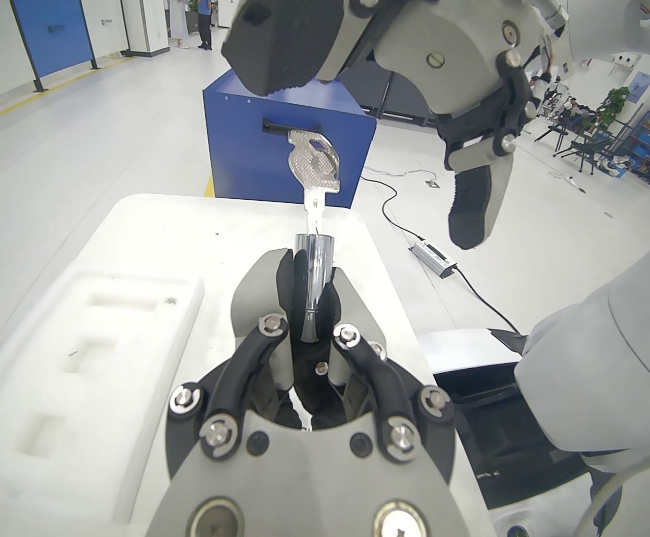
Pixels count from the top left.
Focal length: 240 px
[request] Guess how far the chrome lock cylinder seen at x=316, y=272 is from the lens. (Unit: centimeters)
[reply] Somewhere near 11.2 centimeters.
[request] Quick one: depth of the white foam tray seen at x=101, y=330 (centimeters)?
[reply] Approximately 31.2 centimeters.
[request] How far away does the point at x=421, y=359 sit from the point where this was shot (centimeters)?
[reply] Maybe 39.3 centimeters.
[request] How far is the silver key seen at x=314, y=166 from me, looking through this camera (centimeters)?
[reply] 11.9 centimeters.
[request] How far apart are the chrome lock cylinder seen at x=316, y=272 and the silver key seen at x=314, y=166 in real space, point to point (centimeters)?
[reply] roughly 5.3 centimeters
[request] Need depth of the point at x=433, y=410 from the camera. (Unit: centimeters)
[reply] Estimated at 6.9 centimeters.
[request] Depth reading at the point at x=426, y=168 (centimeters)?
[reply] That's 278.3 centimeters.
[request] For the log: distance between the white foam tray seen at x=101, y=330 and the point at x=421, y=359 (centimeters)?
[reply] About 47.2 centimeters, straight-line.
